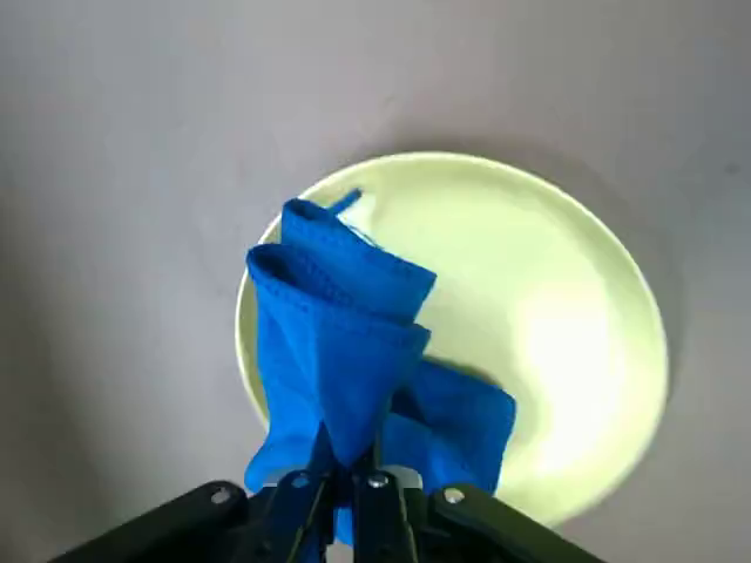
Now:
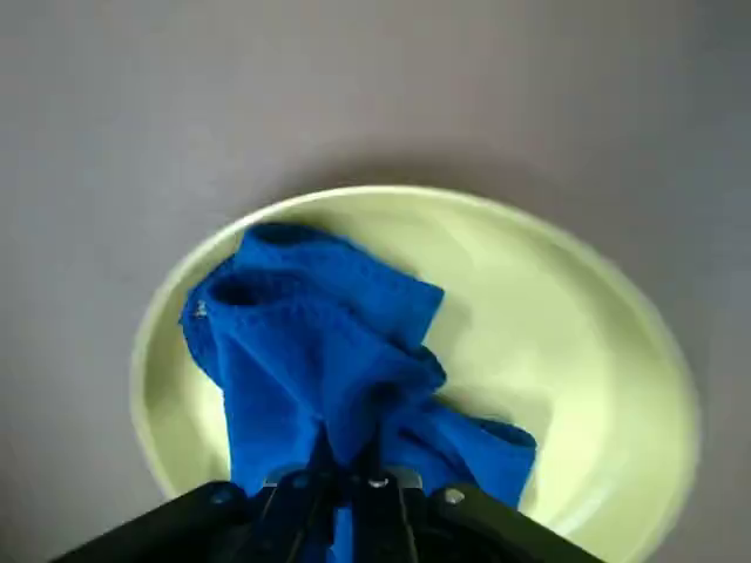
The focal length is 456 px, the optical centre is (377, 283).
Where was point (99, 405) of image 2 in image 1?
[201, 394]
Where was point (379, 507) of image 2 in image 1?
on the gripper
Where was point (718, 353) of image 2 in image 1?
[684, 376]
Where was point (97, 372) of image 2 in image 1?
[203, 368]
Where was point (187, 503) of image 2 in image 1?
on the gripper
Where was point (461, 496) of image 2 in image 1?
on the gripper
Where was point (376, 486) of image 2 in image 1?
on the gripper
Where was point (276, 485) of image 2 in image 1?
on the gripper
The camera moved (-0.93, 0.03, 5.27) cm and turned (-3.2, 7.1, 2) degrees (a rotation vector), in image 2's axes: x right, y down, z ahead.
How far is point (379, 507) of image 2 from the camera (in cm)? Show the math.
Same point in image 1: it moves with the camera, so can't triangulate
Estimated depth ≈ 9.7 cm
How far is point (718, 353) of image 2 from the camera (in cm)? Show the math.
Same point in image 1: (684, 376)
Lens distortion: small
Corrected for the turn = (684, 376) rotated by (3.2, -7.1, -2) degrees = (608, 335)
Shift in x = 608 − 718 = -110 px
Pixels from centre = 608 − 377 = 231 px
Depth = (focal length × move right − pixels from centre × move ahead) ÷ shift = (456 × (-0.93) − 231 × 5.27) ÷ (-110) = (-424.08 − 1217.37) ÷ (-110) = -1641.45 ÷ (-110) = 14.9 cm
